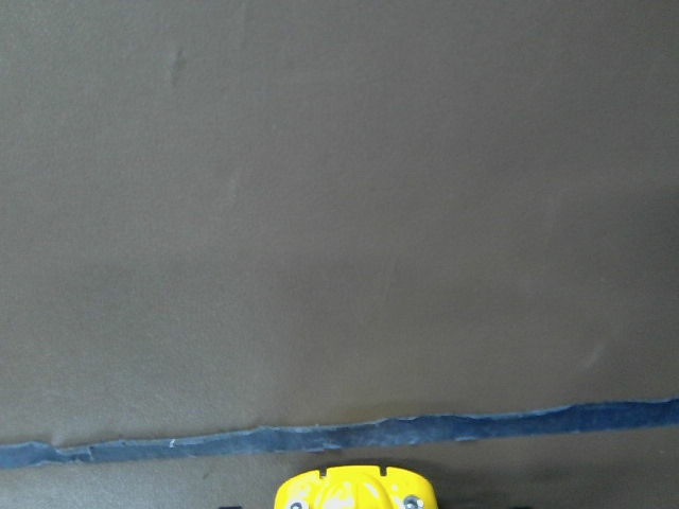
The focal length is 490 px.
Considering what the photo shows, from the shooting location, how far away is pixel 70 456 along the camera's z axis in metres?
0.15

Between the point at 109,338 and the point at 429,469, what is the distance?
101 millimetres

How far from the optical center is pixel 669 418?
14.1cm

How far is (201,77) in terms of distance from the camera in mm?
119

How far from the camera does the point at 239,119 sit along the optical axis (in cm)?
12.1

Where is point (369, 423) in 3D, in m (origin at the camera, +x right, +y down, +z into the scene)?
(0.009, 0.049, 0.145)

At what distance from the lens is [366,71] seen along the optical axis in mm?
117

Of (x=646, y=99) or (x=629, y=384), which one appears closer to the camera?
(x=646, y=99)

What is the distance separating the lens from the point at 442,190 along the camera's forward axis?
0.12 metres

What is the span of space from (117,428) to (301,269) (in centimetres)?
7.7

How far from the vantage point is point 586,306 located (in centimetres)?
13.2

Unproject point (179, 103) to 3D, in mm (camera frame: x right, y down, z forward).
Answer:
(-39, -38, 121)

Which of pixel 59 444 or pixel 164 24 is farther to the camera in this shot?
pixel 59 444

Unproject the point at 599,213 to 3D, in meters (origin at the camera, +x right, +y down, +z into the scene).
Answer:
(0.066, -0.011, 0.125)

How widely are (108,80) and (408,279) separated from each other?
9.0 centimetres

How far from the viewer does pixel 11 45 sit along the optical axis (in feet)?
0.39

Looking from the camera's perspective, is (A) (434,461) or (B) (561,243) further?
(A) (434,461)

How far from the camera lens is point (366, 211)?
0.416 ft

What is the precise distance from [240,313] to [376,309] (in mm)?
38

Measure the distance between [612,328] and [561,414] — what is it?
0.095 feet

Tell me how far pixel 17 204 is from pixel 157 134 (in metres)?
0.04
